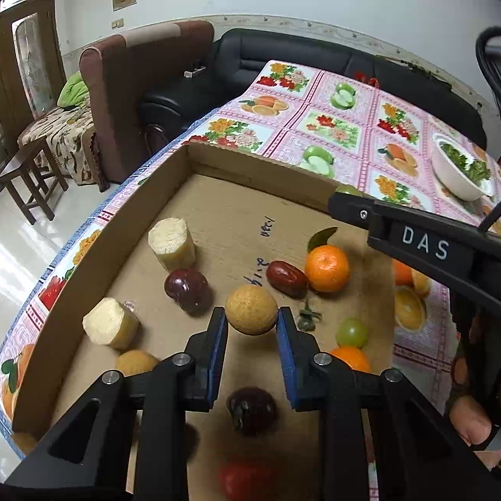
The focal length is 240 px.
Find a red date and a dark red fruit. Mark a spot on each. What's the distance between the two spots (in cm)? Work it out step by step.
Red date: pixel (286, 278), depth ~ 16.1 cm
Dark red fruit: pixel (188, 289), depth ~ 14.4 cm
Difference in the image plane ~ 6.4 cm
Depth difference = 16.1 - 14.4 = 1.7 cm
Distance = sqrt(difference in the image plane**2 + depth difference**2) = sqrt(6.4**2 + 1.7**2) = 6.6 cm
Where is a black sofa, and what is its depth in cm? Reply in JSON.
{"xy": [282, 50], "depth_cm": 100.3}
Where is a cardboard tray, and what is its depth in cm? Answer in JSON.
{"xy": [147, 193], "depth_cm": 18.6}
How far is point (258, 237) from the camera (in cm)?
19.9
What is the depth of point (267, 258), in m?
0.188
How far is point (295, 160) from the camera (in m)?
0.275
